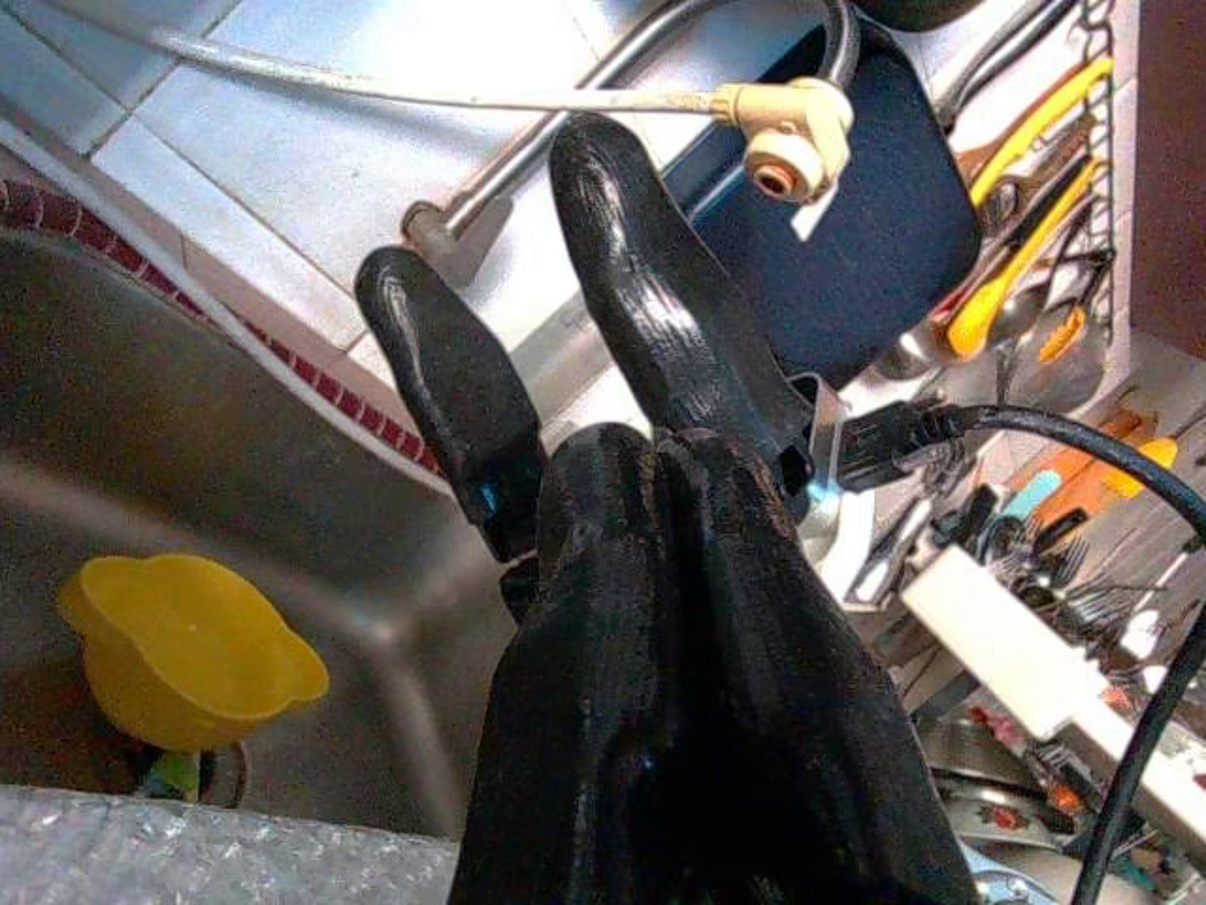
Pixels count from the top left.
Query: How far off is the yellow bowl near (195,660) from whoever took this picture?
A) 1164mm B) 375mm C) 661mm
Result: B
Query: Along the viewing direction, how far away is the bubble wrap?
A) 188mm B) 115mm
Result: B
Query: What width must the gripper clear to close on the yellow bowl near (195,660)?
A) 46mm B) 21mm C) 101mm
Result: C
Query: Give an estimate of the distance between the bubble wrap near (72,847) and the yellow bowl near (195,660).
A) 583mm B) 292mm
Result: B
